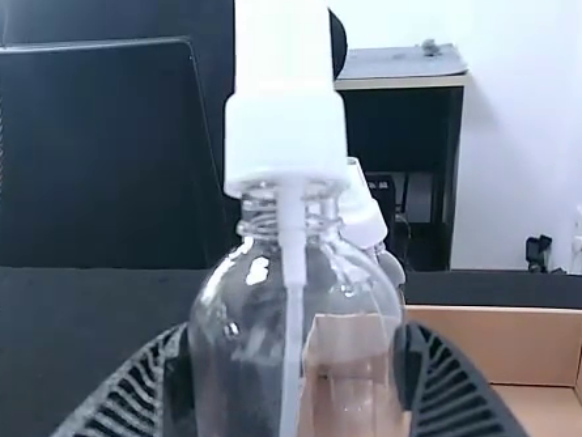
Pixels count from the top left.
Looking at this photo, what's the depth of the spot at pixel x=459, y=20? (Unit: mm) 1653
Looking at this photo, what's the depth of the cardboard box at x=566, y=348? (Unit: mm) 336
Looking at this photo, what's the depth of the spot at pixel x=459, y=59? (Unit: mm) 1655
